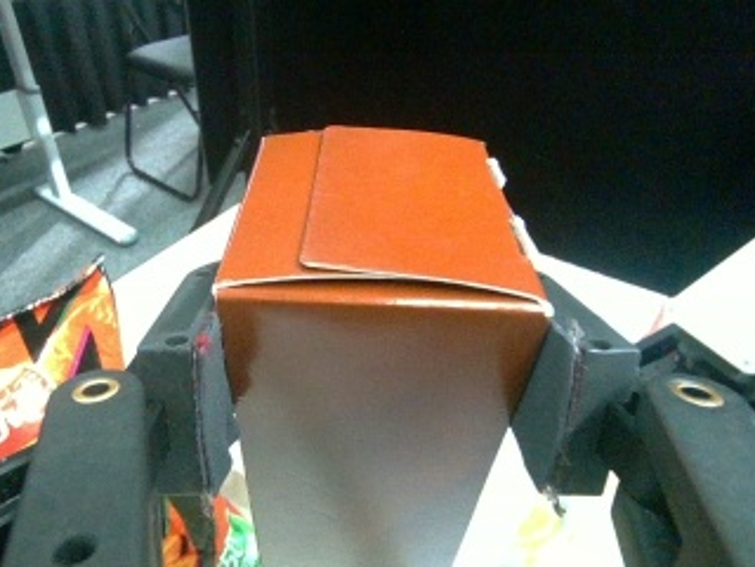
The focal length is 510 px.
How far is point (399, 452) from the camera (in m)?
0.100
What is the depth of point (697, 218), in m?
1.126
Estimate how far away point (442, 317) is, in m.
0.080
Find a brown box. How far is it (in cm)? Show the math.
Position in the image: (383, 305)
Opposite edges: (225, 347), (539, 347)
Size in the image = 539 - 225 = 314 px
Actual size ≈ 5.2 cm
Distance from the camera = focal length · actual size / size in the image = 510 · 5.2 / 314 = 8.4 cm
